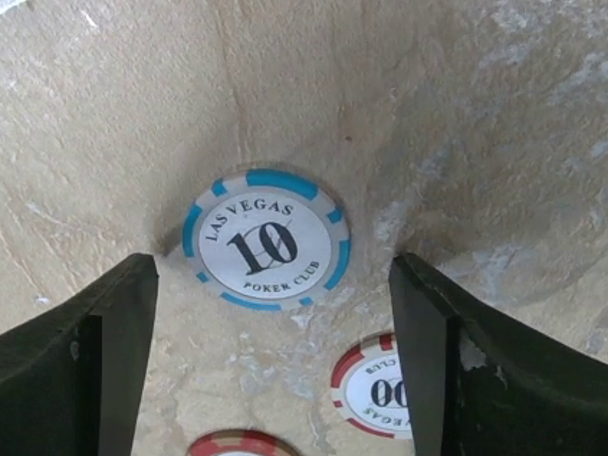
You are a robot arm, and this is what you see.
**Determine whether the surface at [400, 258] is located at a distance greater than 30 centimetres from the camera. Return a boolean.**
False

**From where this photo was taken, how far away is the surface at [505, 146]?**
13 centimetres

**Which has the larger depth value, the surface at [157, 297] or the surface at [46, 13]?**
The surface at [157, 297]

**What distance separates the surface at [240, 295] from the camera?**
16 centimetres

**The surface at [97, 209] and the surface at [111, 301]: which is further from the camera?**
The surface at [97, 209]

